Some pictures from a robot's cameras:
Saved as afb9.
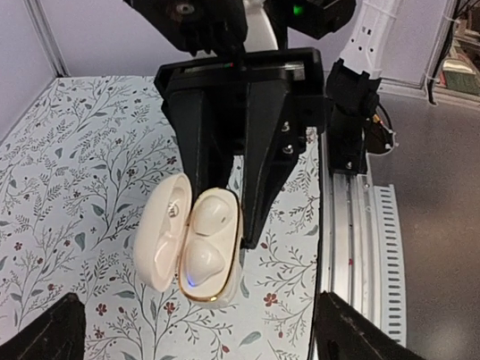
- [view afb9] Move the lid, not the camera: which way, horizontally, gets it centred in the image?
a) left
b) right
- b) right
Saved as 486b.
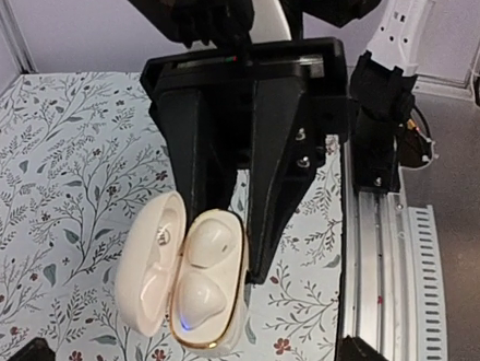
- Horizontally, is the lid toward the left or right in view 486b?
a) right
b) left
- b) left
